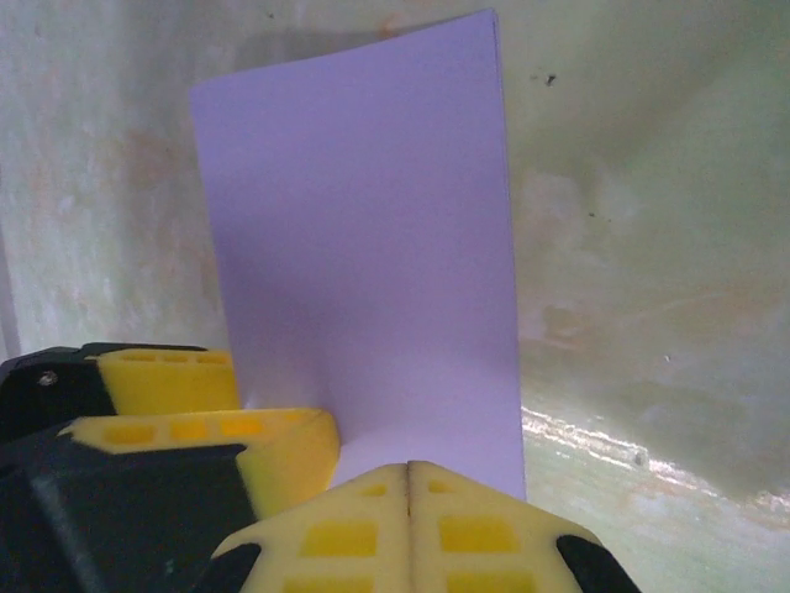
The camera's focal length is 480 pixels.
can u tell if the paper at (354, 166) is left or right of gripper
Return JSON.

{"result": "left"}

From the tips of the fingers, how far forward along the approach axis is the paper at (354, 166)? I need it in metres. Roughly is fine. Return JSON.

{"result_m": 0.07}

